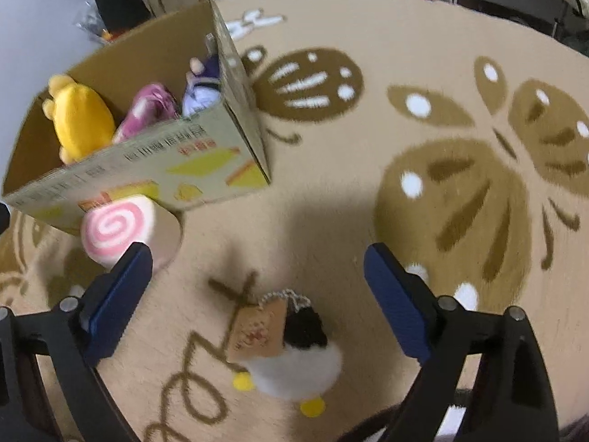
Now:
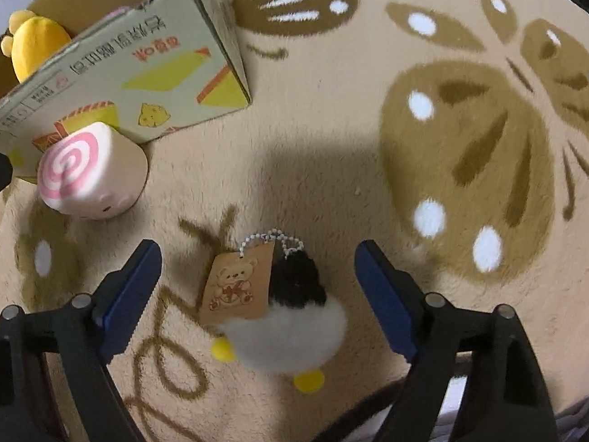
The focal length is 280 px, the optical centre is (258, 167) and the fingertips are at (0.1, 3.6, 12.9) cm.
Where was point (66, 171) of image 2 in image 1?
[112, 234]
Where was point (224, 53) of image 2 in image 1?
[251, 150]
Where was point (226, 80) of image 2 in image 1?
[251, 169]
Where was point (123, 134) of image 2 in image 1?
[161, 205]
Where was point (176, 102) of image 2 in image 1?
[208, 183]
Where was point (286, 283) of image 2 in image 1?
[297, 330]
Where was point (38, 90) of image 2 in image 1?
[92, 168]
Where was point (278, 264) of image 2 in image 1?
[290, 316]
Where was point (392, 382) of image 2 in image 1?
[384, 410]
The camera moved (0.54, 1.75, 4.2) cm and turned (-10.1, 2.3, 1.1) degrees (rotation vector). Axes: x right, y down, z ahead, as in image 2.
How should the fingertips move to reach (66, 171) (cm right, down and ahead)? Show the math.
Same point in image 1: (112, 234)
Lens distortion: too large to triangulate
Estimated depth ≈ 15.4 cm
Right of the camera ≈ -12.8 cm
Down from the camera ≈ 0.2 cm
Offset = (right, down, depth) - fingertips = (-12.8, 0.2, 15.4) - (0.1, 3.6, 12.9) = (-12.9, -3.4, 2.5) cm
Is that point where the fingertips would close? no
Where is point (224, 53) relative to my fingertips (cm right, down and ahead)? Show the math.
Same point in image 1: (251, 150)
Lens distortion: too large to triangulate
Estimated depth ≈ 14.2 cm
Right of the camera ≈ -1.8 cm
Down from the camera ≈ -6.2 cm
Offset = (right, down, depth) - fingertips = (-1.8, -6.2, 14.2) - (0.1, 3.6, 12.9) = (-1.9, -9.8, 1.3) cm
Is that point where the fingertips would close? no
